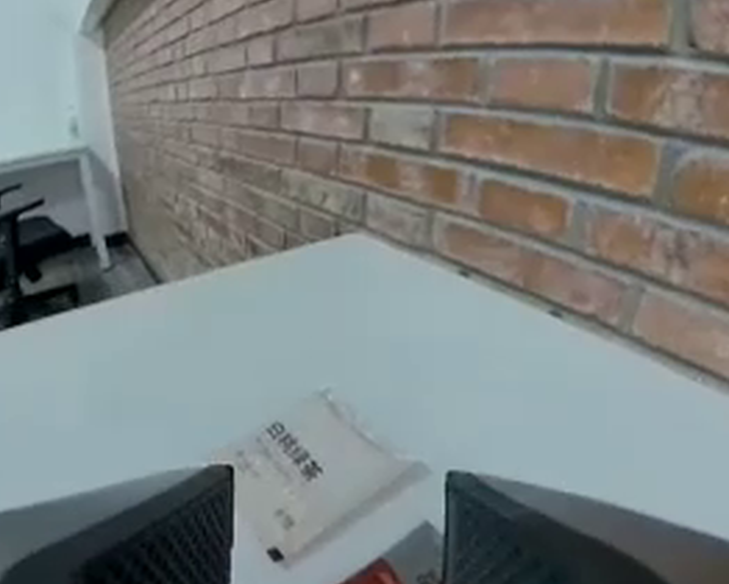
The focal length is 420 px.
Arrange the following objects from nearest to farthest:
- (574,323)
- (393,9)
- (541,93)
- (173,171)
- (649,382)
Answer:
(649,382)
(541,93)
(574,323)
(393,9)
(173,171)

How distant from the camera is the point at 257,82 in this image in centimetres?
71.6

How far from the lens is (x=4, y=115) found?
74.20 inches

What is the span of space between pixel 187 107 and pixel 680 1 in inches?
44.76

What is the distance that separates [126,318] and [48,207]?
2.616 metres

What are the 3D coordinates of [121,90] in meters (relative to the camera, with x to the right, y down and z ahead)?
(-1.224, -1.021, 1.793)

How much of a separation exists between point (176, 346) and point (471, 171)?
337 millimetres

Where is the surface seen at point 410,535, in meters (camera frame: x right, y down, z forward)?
(0.025, 0.127, 0.201)

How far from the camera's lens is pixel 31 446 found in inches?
8.95

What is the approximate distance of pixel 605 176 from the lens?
1.056 ft

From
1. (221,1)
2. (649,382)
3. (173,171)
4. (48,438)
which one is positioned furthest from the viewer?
(173,171)

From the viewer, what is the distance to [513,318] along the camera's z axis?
15.44 inches

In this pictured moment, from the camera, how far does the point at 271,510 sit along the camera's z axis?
0.687ft

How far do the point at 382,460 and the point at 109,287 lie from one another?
90.90 inches

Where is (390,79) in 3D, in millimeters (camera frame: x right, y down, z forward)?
(34, -258, 473)

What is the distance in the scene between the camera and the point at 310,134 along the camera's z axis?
0.633 metres

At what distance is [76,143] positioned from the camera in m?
2.213

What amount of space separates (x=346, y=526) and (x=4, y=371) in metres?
0.317

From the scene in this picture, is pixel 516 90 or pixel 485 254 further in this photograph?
pixel 485 254

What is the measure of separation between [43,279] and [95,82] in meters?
1.279

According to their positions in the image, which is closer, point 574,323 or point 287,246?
point 574,323

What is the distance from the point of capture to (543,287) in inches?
15.68
